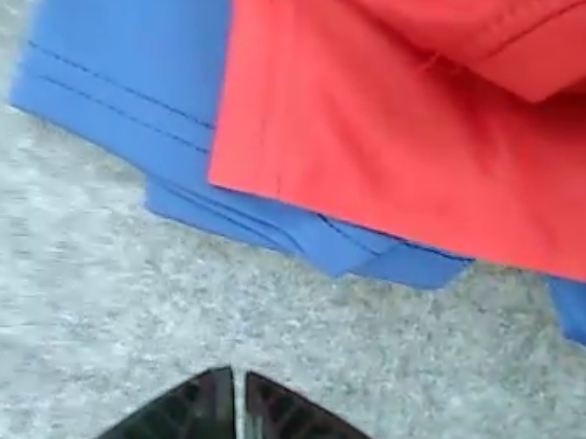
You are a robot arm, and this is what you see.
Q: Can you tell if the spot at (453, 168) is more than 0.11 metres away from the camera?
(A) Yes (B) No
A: (A)
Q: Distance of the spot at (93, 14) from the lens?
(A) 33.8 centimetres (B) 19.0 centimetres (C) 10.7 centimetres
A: (B)
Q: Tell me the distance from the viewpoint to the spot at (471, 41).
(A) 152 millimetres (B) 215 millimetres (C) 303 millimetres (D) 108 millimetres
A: (A)
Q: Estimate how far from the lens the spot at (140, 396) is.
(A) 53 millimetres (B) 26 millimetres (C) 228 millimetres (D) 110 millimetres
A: (C)
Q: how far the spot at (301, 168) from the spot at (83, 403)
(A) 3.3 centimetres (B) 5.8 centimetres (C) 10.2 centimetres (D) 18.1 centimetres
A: (C)
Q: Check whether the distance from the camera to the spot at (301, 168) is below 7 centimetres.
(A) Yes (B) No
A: (B)
